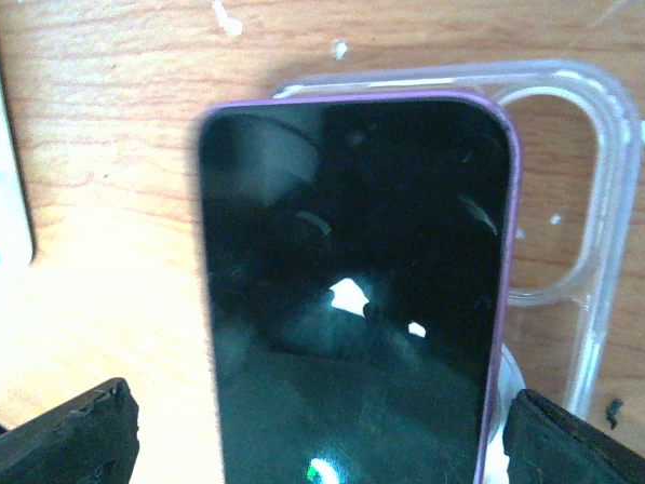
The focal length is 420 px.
Question: In the direction the gripper is pointing, how far off is the phone at (360, 211)?
Answer: 11 mm

Question: Up-down offset from the TCP line to the phone at (360, 211), per the wrist camera?
Answer: 42 mm up

Question: Sideways move to line up with the phone at (360, 211), please.
Answer: 7 mm right

